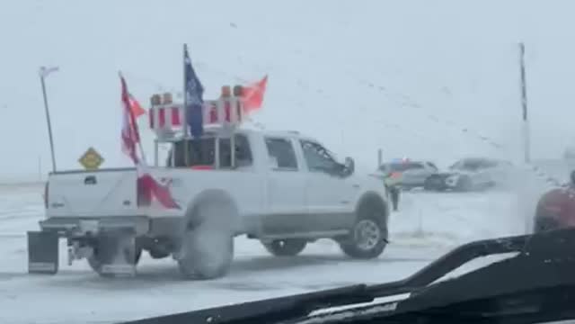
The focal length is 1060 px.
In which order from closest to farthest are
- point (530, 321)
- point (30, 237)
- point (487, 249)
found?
point (530, 321) < point (487, 249) < point (30, 237)

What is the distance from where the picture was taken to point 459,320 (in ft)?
9.27

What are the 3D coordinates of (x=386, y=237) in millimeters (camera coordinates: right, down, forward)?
(1357, 1025, 14500)

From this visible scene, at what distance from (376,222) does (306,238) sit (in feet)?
4.45

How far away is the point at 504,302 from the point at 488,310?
0.17ft

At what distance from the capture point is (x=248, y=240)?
18.0 meters

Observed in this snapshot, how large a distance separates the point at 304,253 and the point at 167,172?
4.88 meters

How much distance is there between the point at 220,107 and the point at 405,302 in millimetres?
9934

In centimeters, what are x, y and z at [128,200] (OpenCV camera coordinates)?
(-167, 40, 1117)

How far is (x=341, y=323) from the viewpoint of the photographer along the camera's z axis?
291 cm

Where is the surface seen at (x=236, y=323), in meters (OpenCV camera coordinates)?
(-0.16, 0.50, 3.26)

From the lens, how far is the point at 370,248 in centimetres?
1416

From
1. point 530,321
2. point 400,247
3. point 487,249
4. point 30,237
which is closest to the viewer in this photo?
point 530,321

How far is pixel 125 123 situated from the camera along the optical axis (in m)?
12.1

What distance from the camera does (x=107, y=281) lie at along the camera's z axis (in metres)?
12.0

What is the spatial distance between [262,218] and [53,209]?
2.45 metres

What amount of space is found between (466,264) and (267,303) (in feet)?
2.23

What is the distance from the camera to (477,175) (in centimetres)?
2500

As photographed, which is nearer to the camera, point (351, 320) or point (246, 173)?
point (351, 320)

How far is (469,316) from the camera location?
9.26 feet

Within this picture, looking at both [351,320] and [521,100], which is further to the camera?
[521,100]

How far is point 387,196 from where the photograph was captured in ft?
49.2
